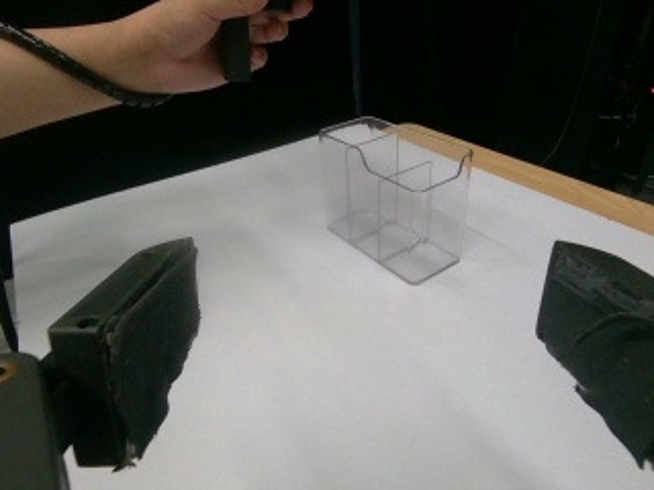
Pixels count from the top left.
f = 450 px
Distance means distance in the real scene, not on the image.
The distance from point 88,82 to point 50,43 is 3.8 cm.
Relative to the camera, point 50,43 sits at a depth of 33.4 cm.
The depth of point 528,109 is 139.9 cm.
